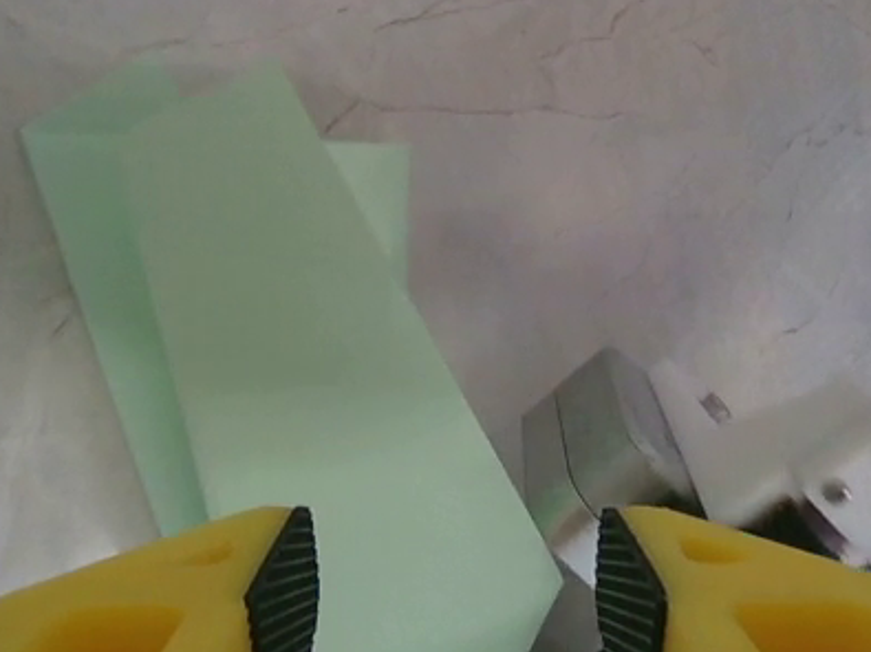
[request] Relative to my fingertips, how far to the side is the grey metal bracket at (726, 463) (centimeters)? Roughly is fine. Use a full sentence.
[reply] To be in line with the grey metal bracket at (726, 463), the fingertips should slide 4cm to the right.
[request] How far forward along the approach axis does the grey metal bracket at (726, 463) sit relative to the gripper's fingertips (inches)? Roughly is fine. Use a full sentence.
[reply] The approach depth from the fingertips to the grey metal bracket at (726, 463) is about 1in.
